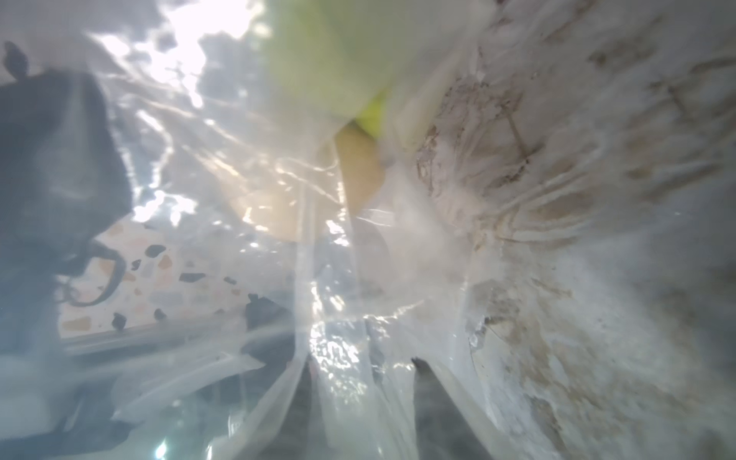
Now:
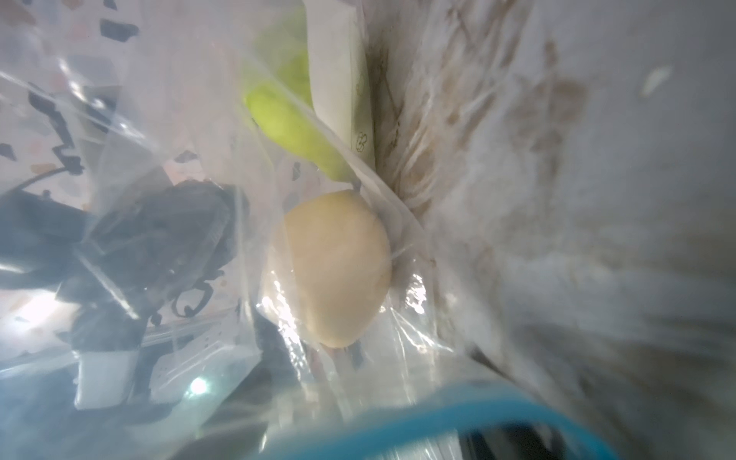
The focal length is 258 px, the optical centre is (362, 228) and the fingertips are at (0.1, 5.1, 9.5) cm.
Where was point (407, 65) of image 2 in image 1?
[559, 114]
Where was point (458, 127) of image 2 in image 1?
[647, 182]
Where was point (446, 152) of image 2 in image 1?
[618, 200]
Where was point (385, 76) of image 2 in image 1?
[511, 115]
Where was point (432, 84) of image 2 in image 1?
[606, 138]
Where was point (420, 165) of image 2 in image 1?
[563, 204]
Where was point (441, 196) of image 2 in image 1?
[599, 237]
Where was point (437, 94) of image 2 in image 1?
[614, 148]
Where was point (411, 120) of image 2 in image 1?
[556, 163]
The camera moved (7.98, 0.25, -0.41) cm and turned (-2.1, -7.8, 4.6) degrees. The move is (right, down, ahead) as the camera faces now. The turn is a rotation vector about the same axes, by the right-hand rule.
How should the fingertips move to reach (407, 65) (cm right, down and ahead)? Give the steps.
Match in image 1: (559, 114)
Lens distortion: small
Without the rotation = (559, 114) rotated by (2.1, 7.8, -4.6) degrees = (614, 68)
Parallax in x = 614 - 407 = 207 px
Pixels from centre = 614 - 362 = 252 px
Depth = (focal length * move right - pixels from centre * move ahead) / parallax = (258 * 7.98 - 252 * (-0.41)) / 207 = (2058.84 - (-103.32)) / 207 = 2162.16 / 207 = 10.4 cm
Right of the camera ≈ 1.8 cm
Down from the camera ≈ -6.1 cm
From the fingertips = (right, down, depth) - fingertips = (1.8, -6.1, 10.4) - (0.1, 5.1, 9.5) = (1.7, -11.2, 0.9) cm
Between the fingers? no
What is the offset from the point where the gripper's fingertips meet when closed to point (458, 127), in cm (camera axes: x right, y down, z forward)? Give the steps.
Match in image 1: (647, 182)
Lens distortion: small
Without the rotation = (647, 182) rotated by (2.1, 7.8, -4.6) degrees = (737, 134)
Parallax in x = 737 - 458 = 279 px
Pixels from centre = 737 - 362 = 375 px
Depth = (focal length * move right - pixels from centre * move ahead) / parallax = (258 * 7.98 - 375 * (-0.41)) / 279 = (2058.84 - (-153.75)) / 279 = 2212.59 / 279 = 7.9 cm
Right of the camera ≈ 2.9 cm
Down from the camera ≈ -2.9 cm
From the fingertips = (right, down, depth) - fingertips = (2.9, -2.9, 7.9) - (0.1, 5.1, 9.5) = (2.8, -8.0, -1.6) cm
Between the fingers? no
